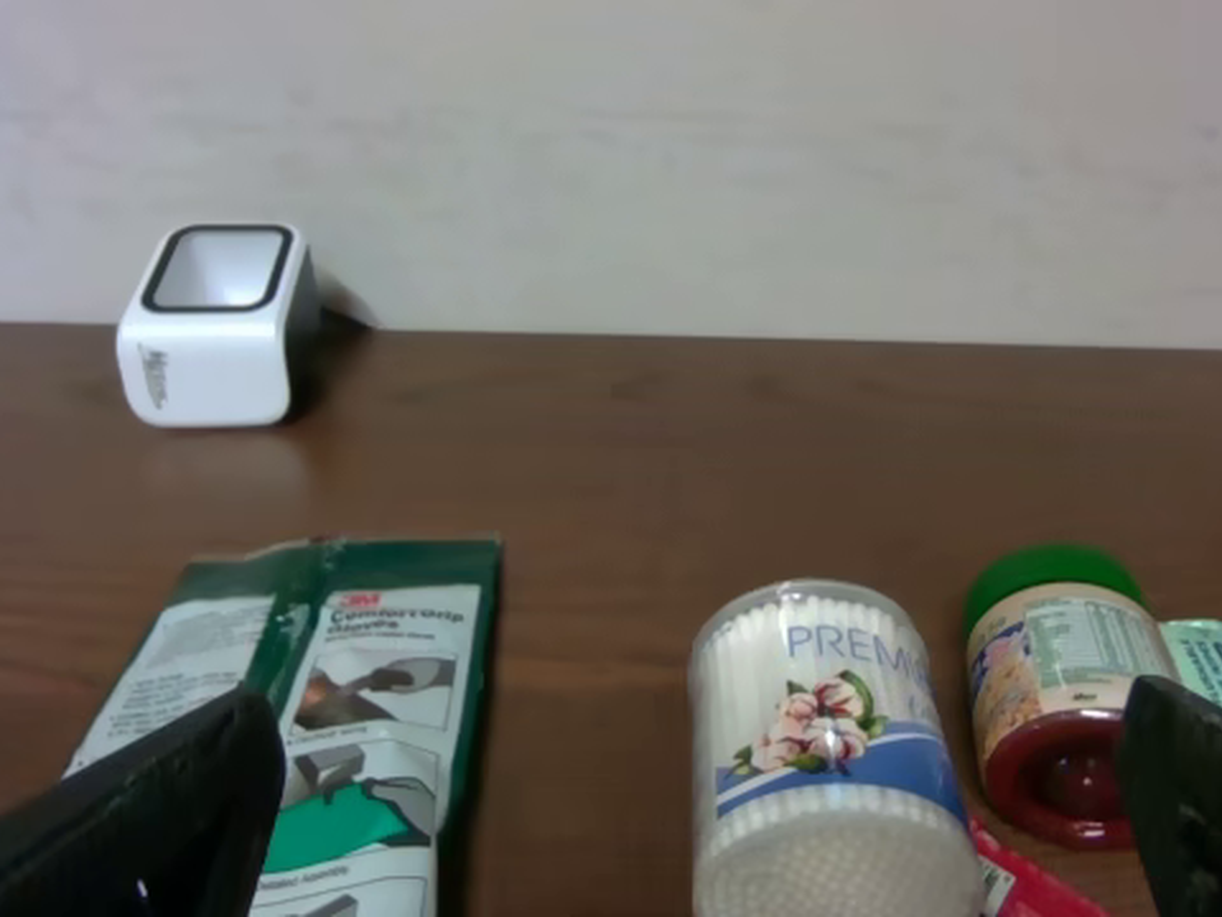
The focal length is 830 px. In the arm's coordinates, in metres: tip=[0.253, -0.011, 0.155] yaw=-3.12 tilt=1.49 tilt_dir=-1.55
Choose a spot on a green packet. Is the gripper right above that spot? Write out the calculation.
Green packet: at (339, 622)
Spot straight below the gripper: below the picture
Gap right in the picture ≈ -0.132 m
Gap up in the picture ≈ 0.182 m
Picture right, in the arm's axes = (cos(yaw), sin(yaw)) = (cos(-3.12), sin(-3.12)) = (-1.000, -0.022)
Picture up, in the arm's axes = (-sin(yaw), cos(yaw)) = (0.022, -1.000)
Move = gap right × picture right + gap up × picture up = -0.132 × (-1.000, -0.022) + 0.182 × (0.022, -1.000) = (0.136, -0.179) m
Target = tip + move = (0.253, -0.011) + (0.136, -0.179) = (0.389, -0.190) m
Length of the move = √(0.136² + (-0.179)²) = 0.225 m
Lined up (within 0.02 m)? 0.225 ≥ 0.02, so no
